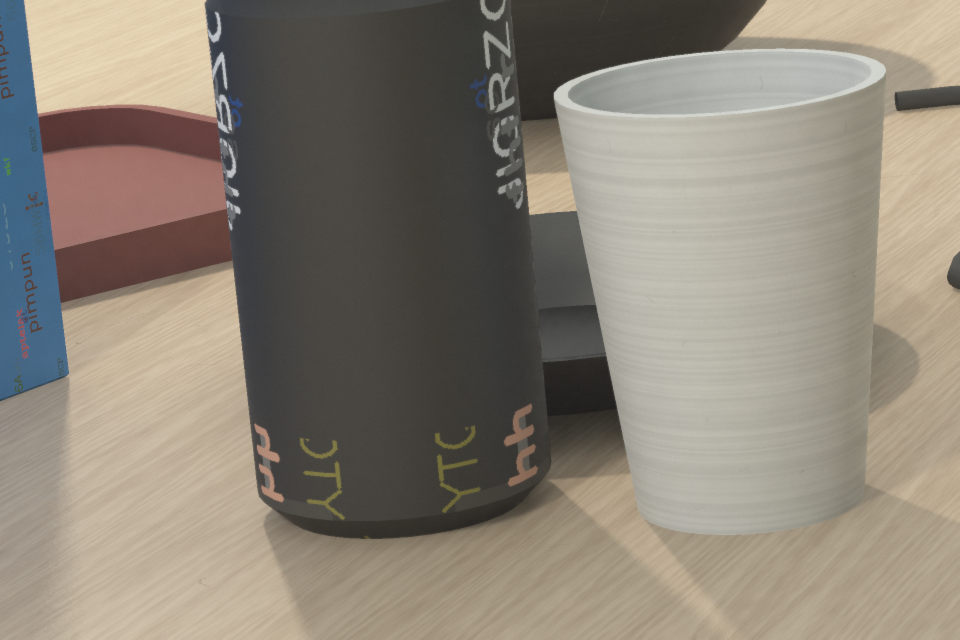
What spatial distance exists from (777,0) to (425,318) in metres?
0.65

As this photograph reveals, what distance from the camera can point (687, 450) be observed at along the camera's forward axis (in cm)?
81.4

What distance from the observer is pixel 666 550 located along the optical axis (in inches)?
31.93

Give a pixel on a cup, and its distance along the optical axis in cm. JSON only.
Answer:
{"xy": [734, 276], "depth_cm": 79.6}

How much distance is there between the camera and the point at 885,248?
3.448 ft

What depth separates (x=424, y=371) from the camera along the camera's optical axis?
0.82 metres

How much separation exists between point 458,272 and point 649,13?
412mm

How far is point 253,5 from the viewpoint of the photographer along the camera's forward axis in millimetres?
812

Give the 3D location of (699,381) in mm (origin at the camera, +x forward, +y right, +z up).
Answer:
(806, 46, -13)

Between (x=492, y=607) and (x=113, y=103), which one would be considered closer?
(x=492, y=607)

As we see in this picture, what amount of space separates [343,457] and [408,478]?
15 millimetres

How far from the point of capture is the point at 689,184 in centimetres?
79.0

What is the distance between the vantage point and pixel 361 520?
0.83 metres

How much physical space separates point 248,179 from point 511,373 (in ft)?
0.23

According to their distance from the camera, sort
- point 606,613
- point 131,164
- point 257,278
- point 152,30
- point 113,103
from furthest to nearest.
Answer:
point 152,30
point 113,103
point 131,164
point 257,278
point 606,613

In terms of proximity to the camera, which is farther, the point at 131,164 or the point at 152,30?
the point at 152,30

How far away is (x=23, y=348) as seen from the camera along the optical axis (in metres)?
0.98

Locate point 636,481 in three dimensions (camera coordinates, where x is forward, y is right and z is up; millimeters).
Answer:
(832, 34, -35)
